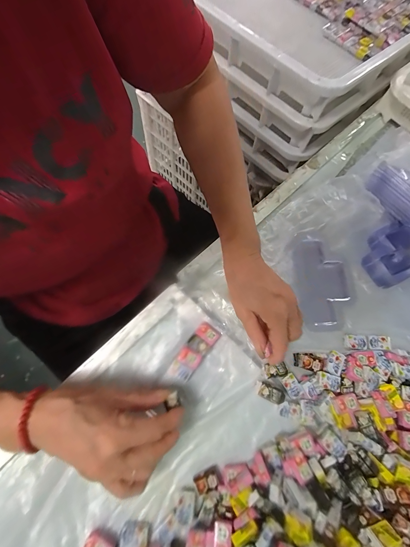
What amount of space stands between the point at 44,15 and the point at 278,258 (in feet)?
1.045

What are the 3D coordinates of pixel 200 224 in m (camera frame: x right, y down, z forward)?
(-0.010, -0.105, 0.536)

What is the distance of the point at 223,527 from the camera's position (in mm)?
241

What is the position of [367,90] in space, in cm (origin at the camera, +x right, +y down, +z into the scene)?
(30.4, -34.2, 47.0)

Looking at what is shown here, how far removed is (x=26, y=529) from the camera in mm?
239

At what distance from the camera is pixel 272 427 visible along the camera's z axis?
0.964ft

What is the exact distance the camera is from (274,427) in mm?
294

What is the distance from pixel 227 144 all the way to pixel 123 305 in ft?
0.845

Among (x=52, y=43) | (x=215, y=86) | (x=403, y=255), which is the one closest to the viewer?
(x=52, y=43)

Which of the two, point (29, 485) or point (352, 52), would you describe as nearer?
point (29, 485)

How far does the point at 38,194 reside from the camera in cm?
19.2

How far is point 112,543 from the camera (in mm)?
245

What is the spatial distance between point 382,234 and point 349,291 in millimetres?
99

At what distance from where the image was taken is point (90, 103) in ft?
0.619

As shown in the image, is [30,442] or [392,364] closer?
[30,442]

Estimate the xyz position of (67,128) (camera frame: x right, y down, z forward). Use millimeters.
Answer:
(-101, -107, 185)

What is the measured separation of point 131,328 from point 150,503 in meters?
0.184

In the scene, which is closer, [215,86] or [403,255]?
[215,86]

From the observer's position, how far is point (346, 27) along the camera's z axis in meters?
0.520

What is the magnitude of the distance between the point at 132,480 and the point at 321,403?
20.8 cm

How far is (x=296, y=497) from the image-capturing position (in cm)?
23.9

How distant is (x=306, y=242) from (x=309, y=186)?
0.375 feet

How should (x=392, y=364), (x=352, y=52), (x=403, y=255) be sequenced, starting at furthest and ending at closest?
1. (x=352, y=52)
2. (x=403, y=255)
3. (x=392, y=364)
